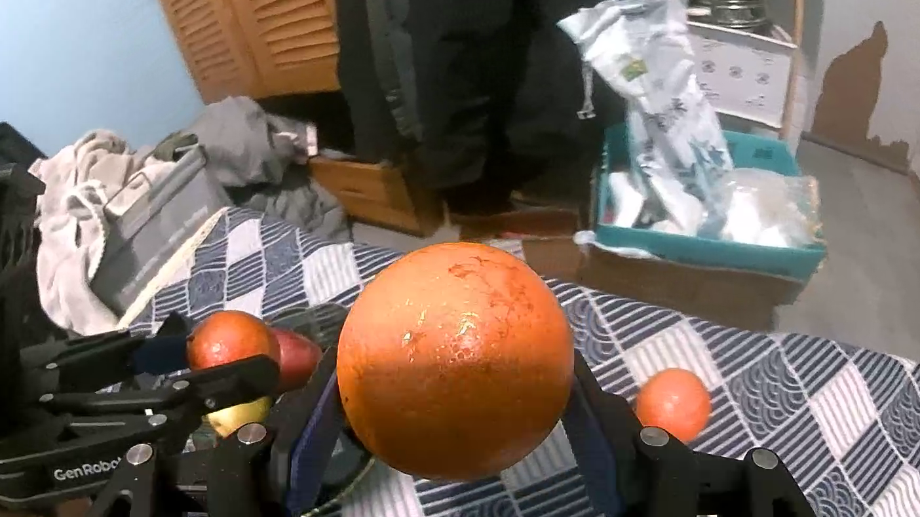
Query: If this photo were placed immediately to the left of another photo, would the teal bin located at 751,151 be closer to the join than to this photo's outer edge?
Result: yes
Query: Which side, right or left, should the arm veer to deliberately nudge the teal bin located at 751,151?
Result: right
